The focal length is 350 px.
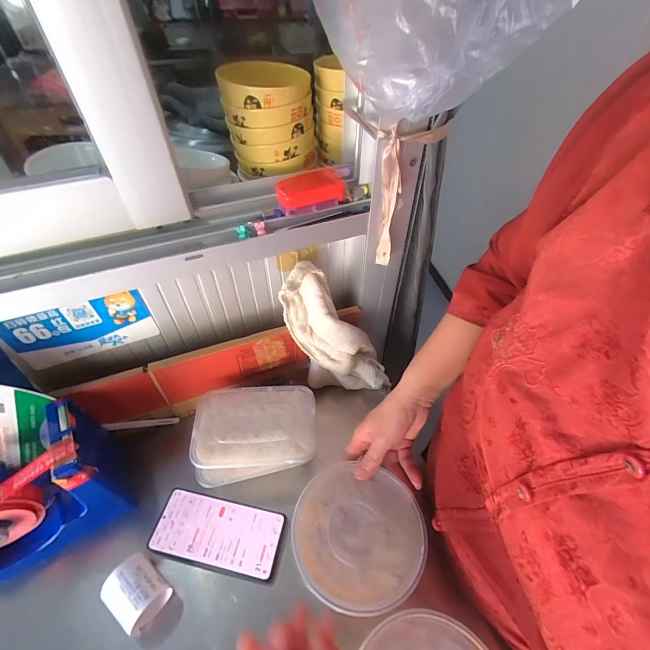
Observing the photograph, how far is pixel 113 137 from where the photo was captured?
32.3 cm

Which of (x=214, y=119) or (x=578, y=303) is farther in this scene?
(x=214, y=119)

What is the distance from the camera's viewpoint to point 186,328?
48.0 centimetres

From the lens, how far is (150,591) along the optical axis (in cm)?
36.9

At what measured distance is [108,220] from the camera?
358mm

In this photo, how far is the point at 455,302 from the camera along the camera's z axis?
0.423 metres

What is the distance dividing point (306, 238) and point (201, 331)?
208 millimetres

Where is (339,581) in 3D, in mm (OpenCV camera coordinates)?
(15, 266, 361)

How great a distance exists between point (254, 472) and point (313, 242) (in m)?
0.306

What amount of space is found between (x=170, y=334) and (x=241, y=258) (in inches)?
6.54

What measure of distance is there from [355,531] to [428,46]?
449mm

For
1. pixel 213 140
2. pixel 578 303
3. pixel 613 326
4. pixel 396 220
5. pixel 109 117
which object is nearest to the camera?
pixel 613 326

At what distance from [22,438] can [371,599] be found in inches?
17.86

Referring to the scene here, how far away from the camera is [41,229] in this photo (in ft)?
1.117

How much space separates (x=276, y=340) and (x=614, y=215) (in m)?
0.390

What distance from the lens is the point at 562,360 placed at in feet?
0.714

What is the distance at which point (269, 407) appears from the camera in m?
0.481

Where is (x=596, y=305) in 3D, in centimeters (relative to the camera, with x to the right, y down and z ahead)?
(15.9, -1.1, 20.3)

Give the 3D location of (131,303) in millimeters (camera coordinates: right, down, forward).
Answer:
(-234, -26, 421)

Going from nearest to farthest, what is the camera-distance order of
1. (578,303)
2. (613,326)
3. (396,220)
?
(613,326) < (578,303) < (396,220)

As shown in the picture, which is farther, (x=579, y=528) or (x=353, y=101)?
(x=353, y=101)

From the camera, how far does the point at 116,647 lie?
0.371 meters

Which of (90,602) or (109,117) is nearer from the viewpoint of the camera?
(109,117)
